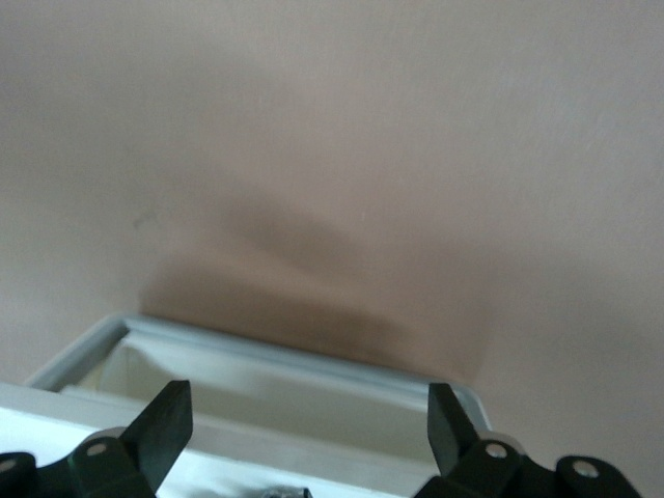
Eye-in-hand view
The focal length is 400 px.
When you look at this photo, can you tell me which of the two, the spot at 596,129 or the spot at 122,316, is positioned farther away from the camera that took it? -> spot at 122,316
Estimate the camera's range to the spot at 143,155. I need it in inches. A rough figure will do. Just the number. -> 11
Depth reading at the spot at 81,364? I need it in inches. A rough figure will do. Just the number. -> 10
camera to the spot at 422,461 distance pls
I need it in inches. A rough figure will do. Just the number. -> 12
